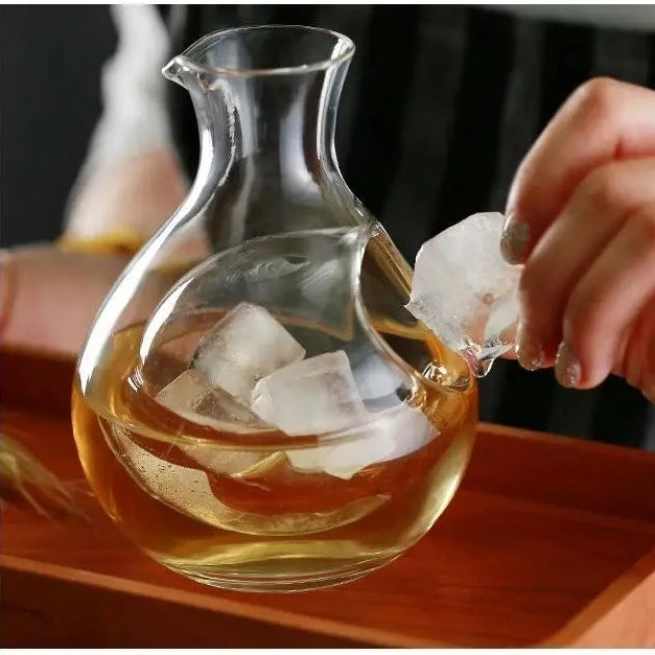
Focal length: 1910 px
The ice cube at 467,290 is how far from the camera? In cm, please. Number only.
48.2
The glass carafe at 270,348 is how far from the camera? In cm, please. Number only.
48.4
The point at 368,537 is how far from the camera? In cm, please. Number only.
48.0
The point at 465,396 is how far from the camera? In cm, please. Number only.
49.6
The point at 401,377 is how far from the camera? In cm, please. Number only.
48.6
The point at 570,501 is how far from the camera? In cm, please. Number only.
55.2
